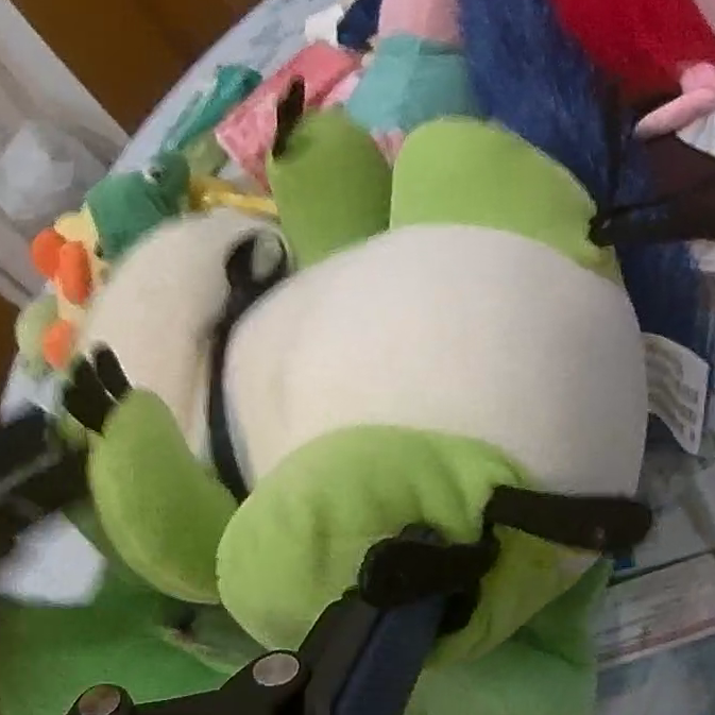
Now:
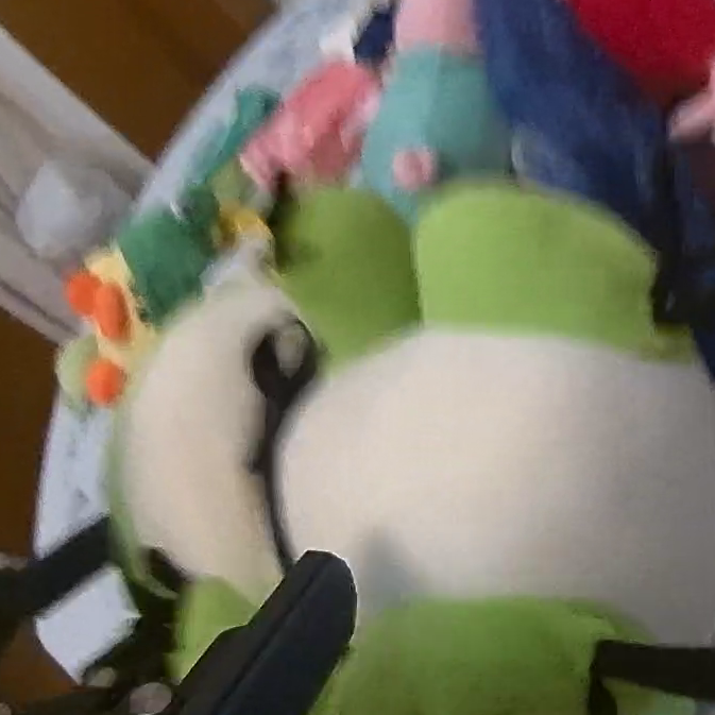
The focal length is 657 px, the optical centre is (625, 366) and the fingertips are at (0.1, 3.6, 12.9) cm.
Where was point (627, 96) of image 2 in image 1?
[598, 87]
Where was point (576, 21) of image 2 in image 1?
[556, 16]
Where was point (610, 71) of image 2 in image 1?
[585, 66]
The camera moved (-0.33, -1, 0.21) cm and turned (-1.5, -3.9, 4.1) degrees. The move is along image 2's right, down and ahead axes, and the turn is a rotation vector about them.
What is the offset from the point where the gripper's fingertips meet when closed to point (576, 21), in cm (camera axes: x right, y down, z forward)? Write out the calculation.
Match in image 1: (556, 16)
Lens distortion: noticeable, but triangulation still works here
Without the rotation = (556, 16) rotated by (1.5, 3.9, -4.1) degrees = (575, 0)
Disparity in y = 0 - 21 = -21 px
Pixels from centre = 0 - 366 = -366 px
Depth = (focal length * move down - pixels from centre * move ahead) / disparity = (657 * (-1) - (-366) * 0.21) / (-21) = (-657 - (-76.86)) / (-21) = -580.14 / (-21) = 27.6 cm
Right of the camera: about -2.3 cm
Down from the camera: about -16.1 cm
Offset = (right, down, depth) - fingertips = (-2.3, -16.1, 27.6) - (0.1, 3.6, 12.9) = (-2.4, -19.7, 14.7) cm
Between the fingers? no
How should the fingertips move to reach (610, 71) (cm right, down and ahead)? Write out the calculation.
Match in image 1: (585, 66)
Lens distortion: noticeable, but triangulation still works here
Without the rotation = (585, 66) rotated by (1.5, 3.9, -4.1) degrees = (607, 48)
Disparity in y = 48 - 71 = -23 px
Pixels from centre = 48 - 366 = -318 px
Depth = (focal length * move down - pixels from centre * move ahead) / disparity = (657 * (-1) - (-318) * 0.21) / (-23) = (-657 - (-66.78)) / (-23) = -590.22 / (-23) = 25.7 cm
Right of the camera: about -0.6 cm
Down from the camera: about -12.4 cm
Offset = (right, down, depth) - fingertips = (-0.6, -12.4, 25.7) - (0.1, 3.6, 12.9) = (-0.7, -16.0, 12.8) cm
Between the fingers? no
